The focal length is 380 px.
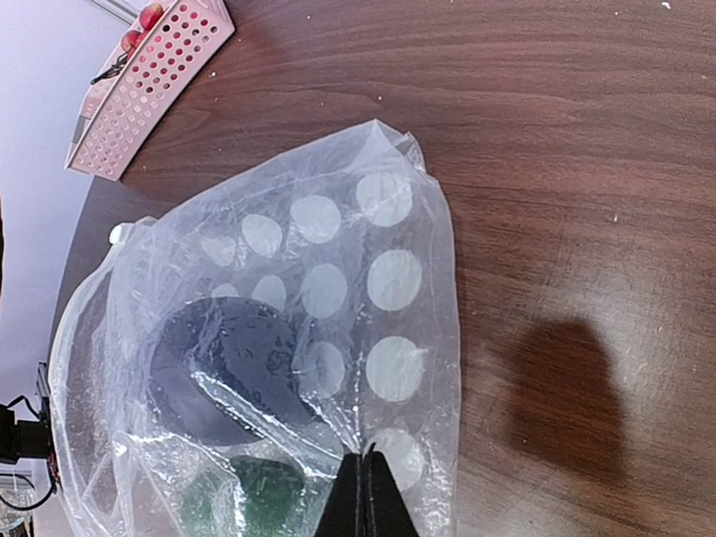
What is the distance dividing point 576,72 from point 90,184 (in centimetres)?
76.7

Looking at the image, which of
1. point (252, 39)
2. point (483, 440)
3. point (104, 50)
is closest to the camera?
point (483, 440)

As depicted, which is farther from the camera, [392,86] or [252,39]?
[252,39]

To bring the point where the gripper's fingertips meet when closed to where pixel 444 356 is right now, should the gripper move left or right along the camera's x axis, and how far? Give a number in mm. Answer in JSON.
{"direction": "right", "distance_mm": 32}

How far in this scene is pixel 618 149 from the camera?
0.436ft

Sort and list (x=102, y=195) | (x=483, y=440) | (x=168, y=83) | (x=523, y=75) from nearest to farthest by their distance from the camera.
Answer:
(x=483, y=440) < (x=523, y=75) < (x=168, y=83) < (x=102, y=195)

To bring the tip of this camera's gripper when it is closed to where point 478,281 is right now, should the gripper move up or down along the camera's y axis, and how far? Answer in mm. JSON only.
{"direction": "up", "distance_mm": 48}

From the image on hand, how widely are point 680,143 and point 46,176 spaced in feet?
2.711

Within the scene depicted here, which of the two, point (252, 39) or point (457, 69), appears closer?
point (457, 69)

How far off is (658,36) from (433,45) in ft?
0.433

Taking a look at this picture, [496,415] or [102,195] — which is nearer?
[496,415]

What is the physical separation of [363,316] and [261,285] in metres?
0.060

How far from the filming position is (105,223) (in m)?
0.436

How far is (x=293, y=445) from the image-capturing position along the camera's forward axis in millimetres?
156

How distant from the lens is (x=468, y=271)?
0.524 ft

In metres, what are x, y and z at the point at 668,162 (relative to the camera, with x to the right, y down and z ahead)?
(0.128, -0.043, 0.119)

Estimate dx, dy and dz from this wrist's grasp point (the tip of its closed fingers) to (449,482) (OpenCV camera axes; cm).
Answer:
(3.4, 3.6, 4.6)

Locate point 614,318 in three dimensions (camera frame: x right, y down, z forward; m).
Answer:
(0.095, 0.020, 0.122)

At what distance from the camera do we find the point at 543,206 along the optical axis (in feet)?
0.484

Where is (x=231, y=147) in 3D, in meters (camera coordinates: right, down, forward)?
(-0.109, -0.098, 0.289)

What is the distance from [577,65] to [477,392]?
163 millimetres

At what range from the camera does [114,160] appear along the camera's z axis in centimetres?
41.4

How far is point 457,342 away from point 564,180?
84 millimetres

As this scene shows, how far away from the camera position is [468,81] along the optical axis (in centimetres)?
18.2

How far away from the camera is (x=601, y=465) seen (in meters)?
0.110

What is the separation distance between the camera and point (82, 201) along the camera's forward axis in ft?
1.900

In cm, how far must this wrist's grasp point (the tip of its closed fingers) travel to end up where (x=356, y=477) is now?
1.6
